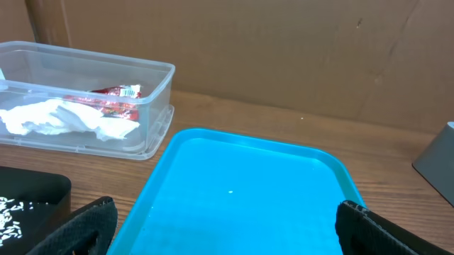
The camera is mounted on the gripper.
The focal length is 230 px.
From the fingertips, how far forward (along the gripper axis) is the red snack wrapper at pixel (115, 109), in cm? 23 centimetres
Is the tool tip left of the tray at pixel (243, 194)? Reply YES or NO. YES
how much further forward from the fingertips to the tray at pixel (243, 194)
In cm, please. 18 centimetres
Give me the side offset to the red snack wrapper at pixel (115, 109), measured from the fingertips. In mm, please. 156 millimetres left
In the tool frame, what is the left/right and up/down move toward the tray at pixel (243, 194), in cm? 2 centimetres right; 16 centimetres down
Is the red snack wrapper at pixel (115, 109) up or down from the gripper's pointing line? down
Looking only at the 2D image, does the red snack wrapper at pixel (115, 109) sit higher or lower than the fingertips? higher
